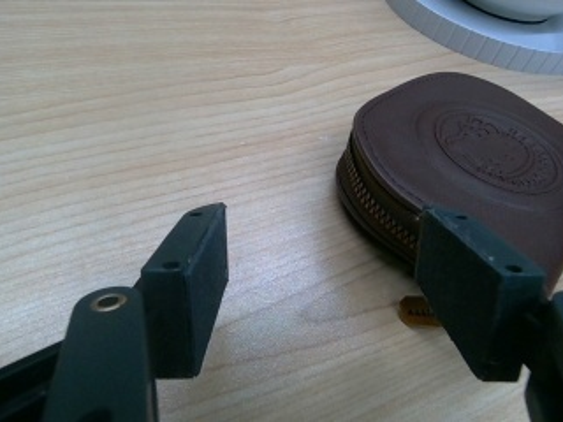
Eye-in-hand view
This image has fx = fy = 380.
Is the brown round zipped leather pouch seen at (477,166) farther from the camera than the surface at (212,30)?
Nope.
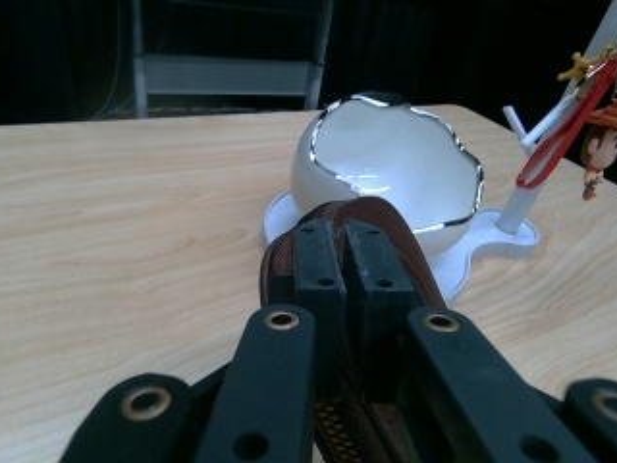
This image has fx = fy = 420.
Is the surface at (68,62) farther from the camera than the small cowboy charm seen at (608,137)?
Yep.
